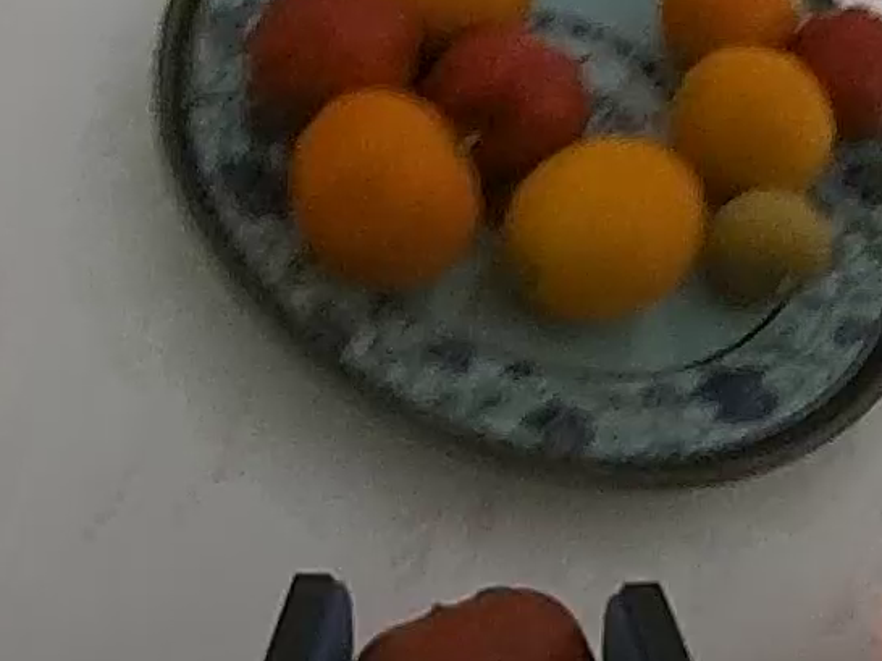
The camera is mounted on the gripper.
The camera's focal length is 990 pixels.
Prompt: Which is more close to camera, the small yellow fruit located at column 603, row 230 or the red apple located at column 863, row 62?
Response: The small yellow fruit.

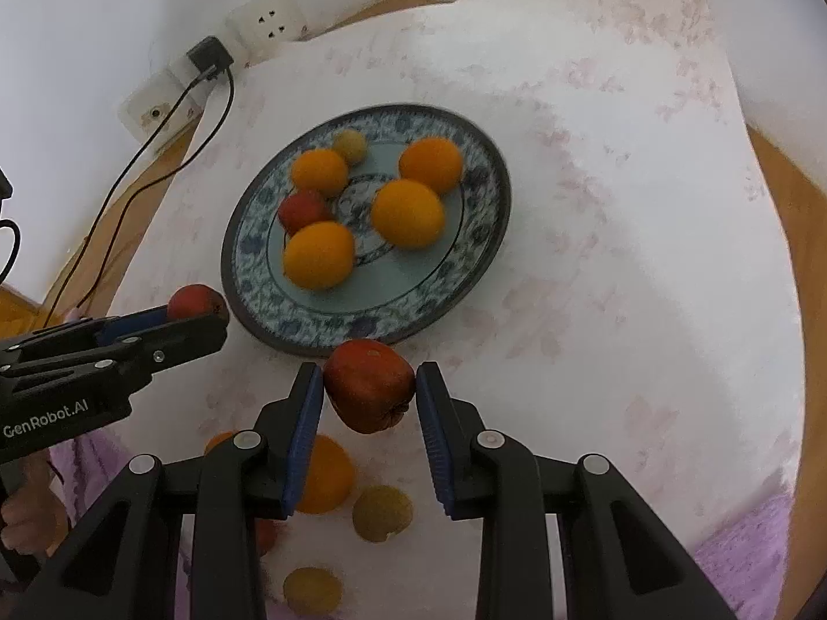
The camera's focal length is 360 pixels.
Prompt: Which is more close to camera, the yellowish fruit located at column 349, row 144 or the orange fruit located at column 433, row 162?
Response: The orange fruit.

